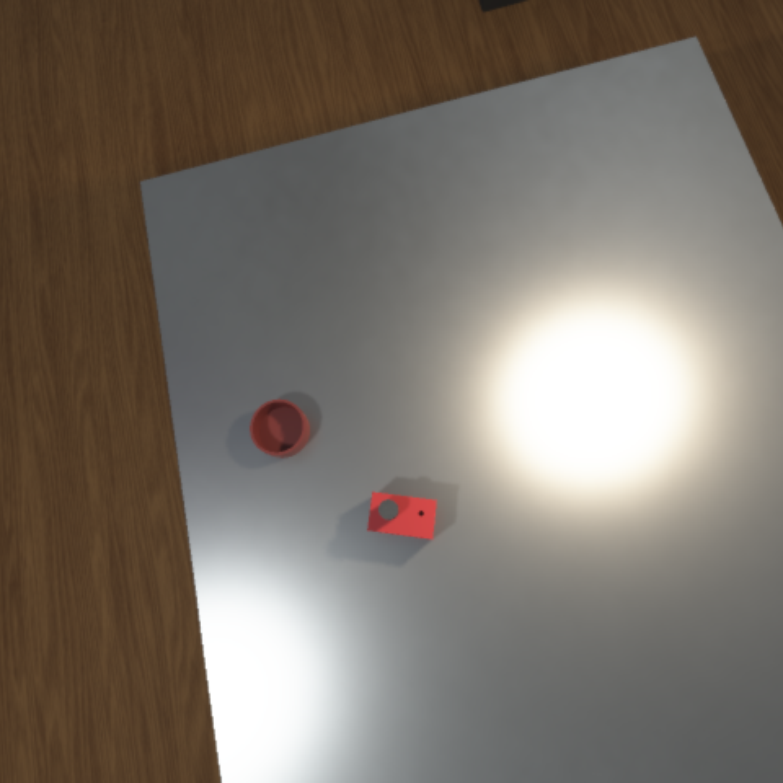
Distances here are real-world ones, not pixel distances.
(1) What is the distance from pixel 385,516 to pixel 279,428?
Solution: About 8.3 inches
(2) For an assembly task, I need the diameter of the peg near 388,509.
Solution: About 0.9 inches
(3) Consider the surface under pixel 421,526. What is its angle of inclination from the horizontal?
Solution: About 0°
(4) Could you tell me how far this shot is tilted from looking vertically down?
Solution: About 14°
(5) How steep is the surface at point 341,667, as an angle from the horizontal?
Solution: About 0°
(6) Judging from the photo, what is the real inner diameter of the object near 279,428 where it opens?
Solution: About 2.7 inches
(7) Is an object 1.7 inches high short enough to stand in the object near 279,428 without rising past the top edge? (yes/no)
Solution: No
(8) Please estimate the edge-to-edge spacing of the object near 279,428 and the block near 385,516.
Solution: About 4.7 inches
